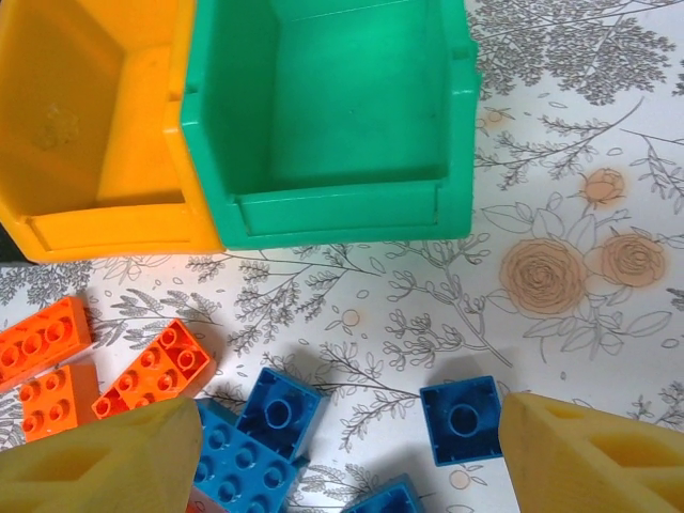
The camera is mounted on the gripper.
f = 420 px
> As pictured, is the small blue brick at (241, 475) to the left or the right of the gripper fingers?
Left
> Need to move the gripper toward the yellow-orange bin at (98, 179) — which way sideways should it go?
Left
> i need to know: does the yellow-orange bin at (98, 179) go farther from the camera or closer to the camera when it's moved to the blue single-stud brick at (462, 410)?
Closer
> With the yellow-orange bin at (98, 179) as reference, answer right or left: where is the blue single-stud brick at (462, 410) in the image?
Right
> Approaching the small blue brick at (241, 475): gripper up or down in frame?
Down
